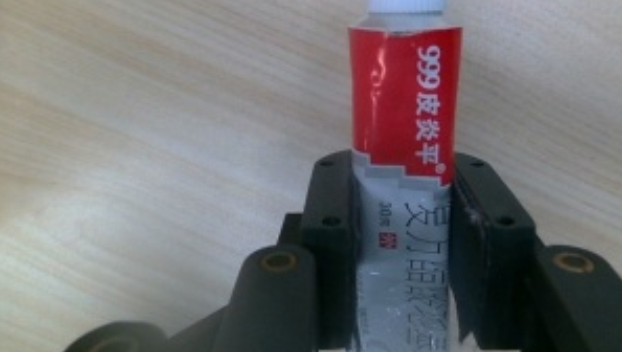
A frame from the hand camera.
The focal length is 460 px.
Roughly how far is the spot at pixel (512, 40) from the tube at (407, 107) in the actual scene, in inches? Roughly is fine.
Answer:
approx 2 inches
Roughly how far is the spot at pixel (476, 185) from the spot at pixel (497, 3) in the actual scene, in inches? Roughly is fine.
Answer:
approx 2 inches
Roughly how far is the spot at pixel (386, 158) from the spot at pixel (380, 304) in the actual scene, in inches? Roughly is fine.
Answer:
approx 1 inch
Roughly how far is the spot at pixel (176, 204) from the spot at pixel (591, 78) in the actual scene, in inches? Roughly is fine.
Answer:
approx 5 inches
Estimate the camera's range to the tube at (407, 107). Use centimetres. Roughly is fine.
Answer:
Maybe 8 centimetres.
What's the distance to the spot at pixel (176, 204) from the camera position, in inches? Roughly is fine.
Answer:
Somewhere near 5 inches.
